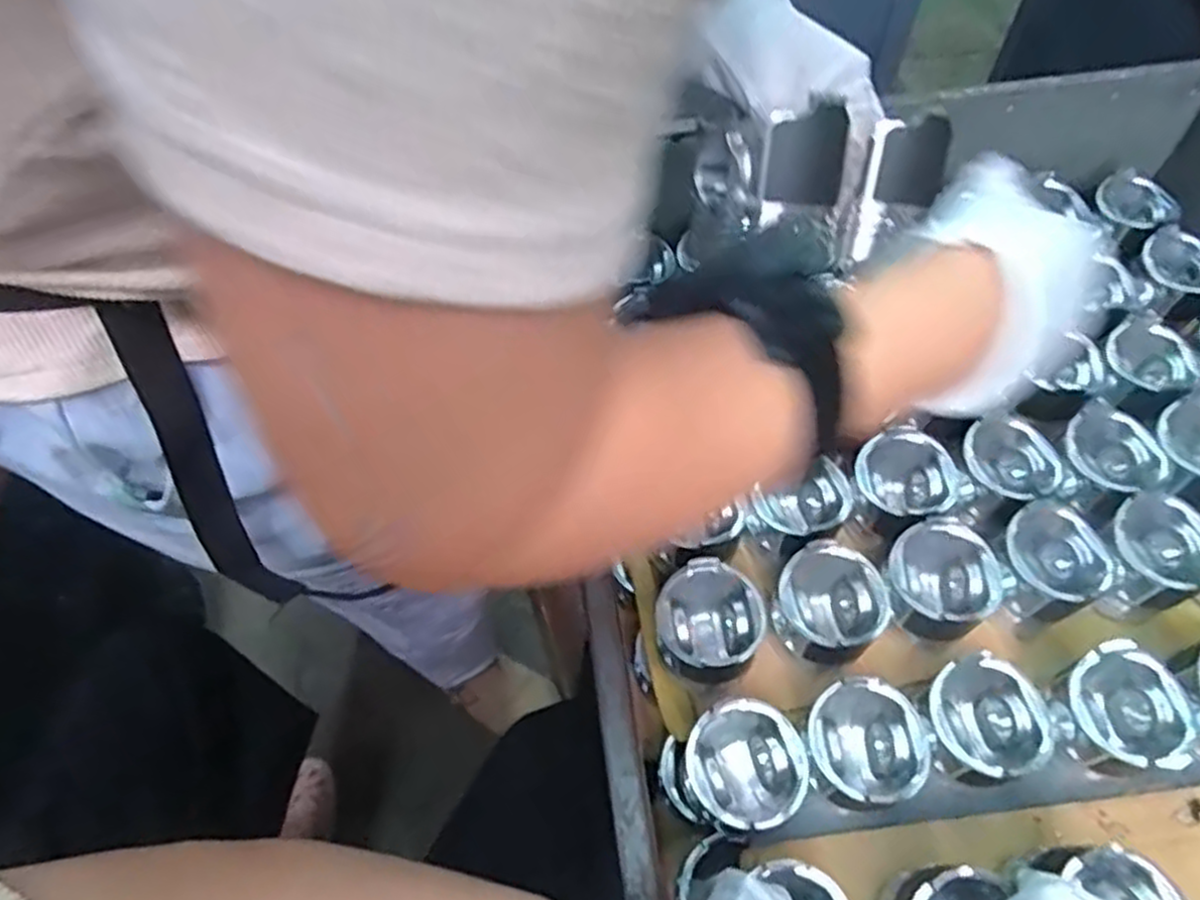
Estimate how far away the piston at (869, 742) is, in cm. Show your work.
Opposite edges: (869, 676), (869, 807)
Actual size ~ 9.7 cm
Size in pixels = 807 - 676 = 131 px
Focal length ~ 750 px
Depth = focal length * actual size / size in pixels = 750 * 9.7 / 131 = 55.5 cm
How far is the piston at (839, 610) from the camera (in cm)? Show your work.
Opposite edges: (830, 539), (830, 666)
Actual size ~ 10.3 cm
Size in pixels = 666 - 539 = 127 px
Depth = focal length * actual size / size in pixels = 750 * 10.3 / 127 = 60.8 cm
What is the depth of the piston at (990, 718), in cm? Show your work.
Opposite edges: (983, 651), (983, 785)
Actual size ~ 10.0 cm
Size in pixels = 785 - 651 = 134 px
Depth = focal length * actual size / size in pixels = 750 * 10.0 / 134 = 56.0 cm
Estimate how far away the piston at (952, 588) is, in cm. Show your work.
Opposite edges: (945, 517), (945, 642)
Actual size ~ 10.2 cm
Size in pixels = 642 - 517 = 125 px
Depth = focal length * actual size / size in pixels = 750 * 10.2 / 125 = 61.2 cm
